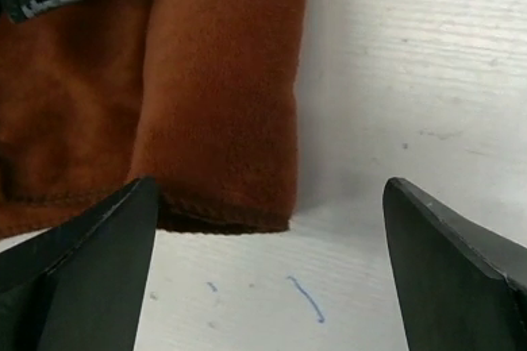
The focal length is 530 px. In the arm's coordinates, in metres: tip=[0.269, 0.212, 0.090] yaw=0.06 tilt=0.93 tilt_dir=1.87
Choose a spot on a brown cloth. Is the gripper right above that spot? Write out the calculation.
Brown cloth: at (162, 77)
Going straight down, the gripper lands at: (300, 181)
Offset right in the picture ≈ -0.043 m
Offset up in the picture ≈ 0.035 m
Picture right, in the arm's axes = (cos(yaw), sin(yaw)) = (cos(0.06), sin(0.06)) = (0.998, 0.060)
Picture up, in the arm's axes = (-sin(yaw), cos(yaw)) = (-0.060, 0.998)
Move = offset right × picture right + offset up × picture up = -0.043 × (0.998, 0.060) + 0.035 × (-0.060, 0.998) = (-0.045, 0.032) m
Target = tip + move = (0.269, 0.212) + (-0.045, 0.032) = (0.224, 0.244) m
Length of the move = √((-0.045)² + 0.032²) = 0.055 m
Lined up (within 0.02 m)? 0.055 ≥ 0.02, so no
